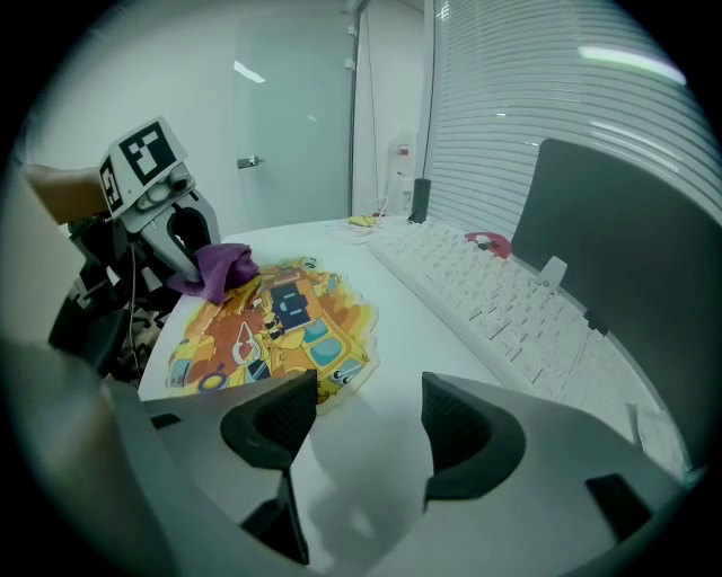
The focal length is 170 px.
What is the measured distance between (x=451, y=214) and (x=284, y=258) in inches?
19.08

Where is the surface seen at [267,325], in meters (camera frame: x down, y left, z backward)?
(0.035, 0.092, -0.148)

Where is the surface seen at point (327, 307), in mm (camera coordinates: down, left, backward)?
(19, 37, -172)

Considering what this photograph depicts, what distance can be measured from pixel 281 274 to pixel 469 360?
0.236 meters

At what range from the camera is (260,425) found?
0.144 ft

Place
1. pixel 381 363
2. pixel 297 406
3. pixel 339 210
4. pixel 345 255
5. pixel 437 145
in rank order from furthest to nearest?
pixel 339 210 → pixel 437 145 → pixel 345 255 → pixel 381 363 → pixel 297 406

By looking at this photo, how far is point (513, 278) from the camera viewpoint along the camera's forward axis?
161 mm

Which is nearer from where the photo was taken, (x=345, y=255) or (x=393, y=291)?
(x=393, y=291)

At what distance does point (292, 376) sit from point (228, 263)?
15.2 centimetres

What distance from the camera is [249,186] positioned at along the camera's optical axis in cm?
106.2

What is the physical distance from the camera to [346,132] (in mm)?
1039

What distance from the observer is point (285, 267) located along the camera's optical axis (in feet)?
0.760

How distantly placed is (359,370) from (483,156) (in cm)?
53.3

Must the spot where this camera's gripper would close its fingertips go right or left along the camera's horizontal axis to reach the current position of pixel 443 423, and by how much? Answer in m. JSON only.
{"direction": "right", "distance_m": 0.045}

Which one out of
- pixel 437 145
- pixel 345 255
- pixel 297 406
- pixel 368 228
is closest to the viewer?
pixel 297 406

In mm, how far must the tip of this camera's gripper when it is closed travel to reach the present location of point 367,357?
24

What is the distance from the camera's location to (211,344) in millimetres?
122

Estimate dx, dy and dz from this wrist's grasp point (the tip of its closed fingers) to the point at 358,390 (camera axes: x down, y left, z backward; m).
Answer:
(0.018, -0.003, -0.001)

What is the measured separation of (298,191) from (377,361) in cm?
147.0

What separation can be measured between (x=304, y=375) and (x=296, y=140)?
1.531m

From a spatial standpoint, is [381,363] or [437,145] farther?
[437,145]

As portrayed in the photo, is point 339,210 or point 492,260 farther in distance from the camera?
point 339,210

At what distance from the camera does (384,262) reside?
0.789ft

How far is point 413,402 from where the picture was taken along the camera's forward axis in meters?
0.101

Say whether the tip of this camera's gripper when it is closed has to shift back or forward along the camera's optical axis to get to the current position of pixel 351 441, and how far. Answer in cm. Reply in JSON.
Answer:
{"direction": "back", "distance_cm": 2.5}

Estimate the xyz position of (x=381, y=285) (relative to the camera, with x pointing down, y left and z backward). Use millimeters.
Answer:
(-3, -21, -206)

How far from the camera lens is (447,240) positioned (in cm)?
23.3
